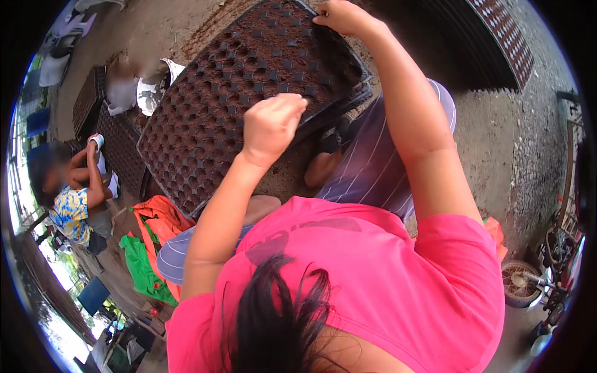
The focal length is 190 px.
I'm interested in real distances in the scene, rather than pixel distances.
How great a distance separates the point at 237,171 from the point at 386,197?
0.845 feet

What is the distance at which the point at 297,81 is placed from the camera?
31.8 cm

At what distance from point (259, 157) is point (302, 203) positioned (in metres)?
0.149

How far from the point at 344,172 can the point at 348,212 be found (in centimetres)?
7.8

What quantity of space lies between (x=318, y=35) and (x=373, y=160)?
0.260 m

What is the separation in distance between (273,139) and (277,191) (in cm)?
47.0

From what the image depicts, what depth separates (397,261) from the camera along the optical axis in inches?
6.24

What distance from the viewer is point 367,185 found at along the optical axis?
328 mm

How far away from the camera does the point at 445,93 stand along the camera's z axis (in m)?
0.229

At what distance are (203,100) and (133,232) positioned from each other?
1.399 m

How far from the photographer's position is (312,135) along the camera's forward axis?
63.5cm

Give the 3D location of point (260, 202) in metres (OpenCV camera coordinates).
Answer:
(-0.139, 0.060, 0.660)

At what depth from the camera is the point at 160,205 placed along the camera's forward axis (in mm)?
781

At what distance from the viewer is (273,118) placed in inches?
9.68

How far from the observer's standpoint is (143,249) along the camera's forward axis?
3.136ft

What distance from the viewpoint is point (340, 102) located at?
390mm

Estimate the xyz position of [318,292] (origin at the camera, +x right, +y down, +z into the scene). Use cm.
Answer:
(1.5, 9.0, 14.3)

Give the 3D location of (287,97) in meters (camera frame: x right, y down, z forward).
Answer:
(-0.019, -0.129, 0.260)
